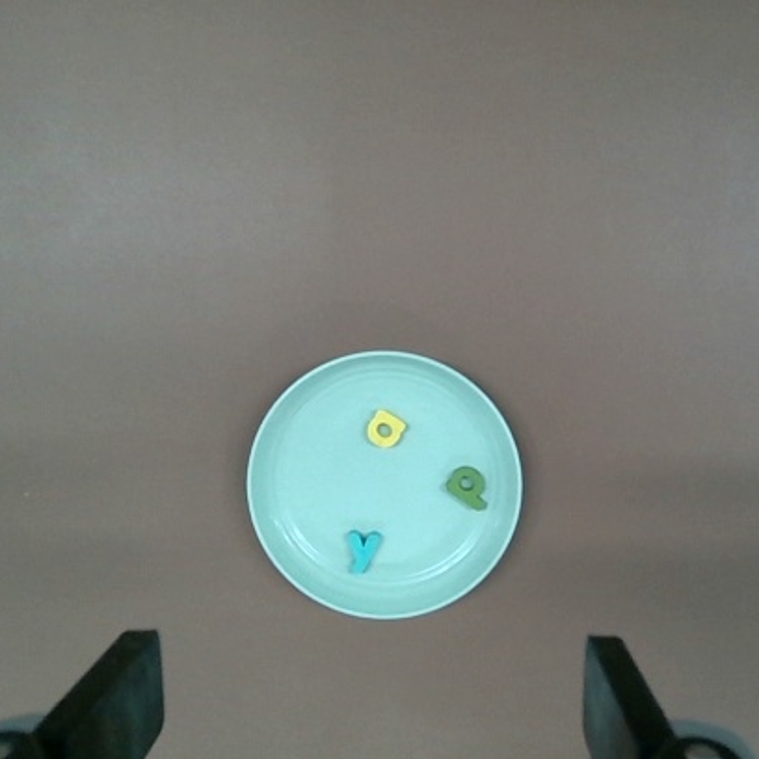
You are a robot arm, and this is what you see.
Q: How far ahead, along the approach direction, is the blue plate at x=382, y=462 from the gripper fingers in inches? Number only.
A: 14.7
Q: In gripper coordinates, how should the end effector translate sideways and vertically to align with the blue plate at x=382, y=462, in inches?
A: left 0.7 / down 1.5
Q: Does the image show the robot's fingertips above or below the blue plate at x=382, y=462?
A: below
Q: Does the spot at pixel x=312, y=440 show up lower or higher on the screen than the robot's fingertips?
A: higher
